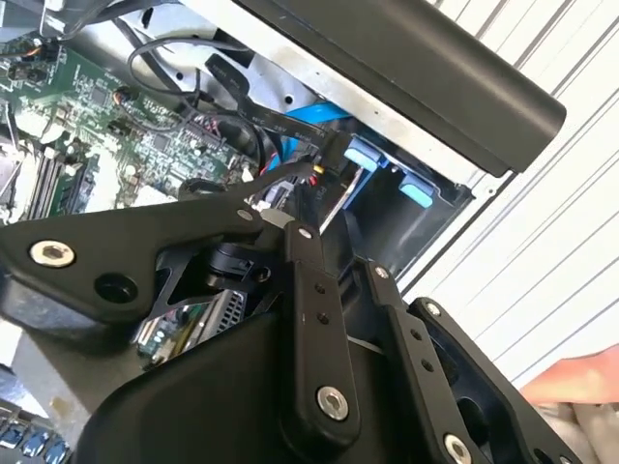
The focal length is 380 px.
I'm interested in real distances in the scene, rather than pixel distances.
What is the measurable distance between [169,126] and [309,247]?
255mm

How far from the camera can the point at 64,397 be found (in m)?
0.062

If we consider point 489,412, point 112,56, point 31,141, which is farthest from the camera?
point 31,141

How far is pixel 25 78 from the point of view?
1.030 ft

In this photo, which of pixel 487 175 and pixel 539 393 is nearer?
pixel 487 175

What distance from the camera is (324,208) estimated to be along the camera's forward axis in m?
0.196

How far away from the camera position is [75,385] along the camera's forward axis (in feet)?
0.203

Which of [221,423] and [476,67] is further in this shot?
[476,67]

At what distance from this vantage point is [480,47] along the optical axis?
15.1 centimetres

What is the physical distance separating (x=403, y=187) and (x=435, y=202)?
24 millimetres

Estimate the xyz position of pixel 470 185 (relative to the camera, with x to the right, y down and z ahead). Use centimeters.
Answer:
(7.1, -2.0, 16.7)

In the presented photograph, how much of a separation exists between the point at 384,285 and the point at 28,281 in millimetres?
89

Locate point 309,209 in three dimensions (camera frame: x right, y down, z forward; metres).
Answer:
(0.001, -0.008, 0.148)

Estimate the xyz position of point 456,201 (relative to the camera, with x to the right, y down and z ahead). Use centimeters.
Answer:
(7.0, -1.4, 18.1)

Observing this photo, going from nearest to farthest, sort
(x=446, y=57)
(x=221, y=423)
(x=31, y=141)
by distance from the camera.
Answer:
(x=221, y=423), (x=446, y=57), (x=31, y=141)

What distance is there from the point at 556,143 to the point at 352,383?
0.318 meters

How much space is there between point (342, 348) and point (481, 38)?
0.284 meters

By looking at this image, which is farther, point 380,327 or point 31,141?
point 31,141

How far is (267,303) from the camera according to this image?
0.105 metres

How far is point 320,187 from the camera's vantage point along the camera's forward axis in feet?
0.633

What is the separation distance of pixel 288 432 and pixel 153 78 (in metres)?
0.322

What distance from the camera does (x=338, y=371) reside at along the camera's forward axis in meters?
0.072

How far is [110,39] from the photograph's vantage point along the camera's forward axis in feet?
0.999
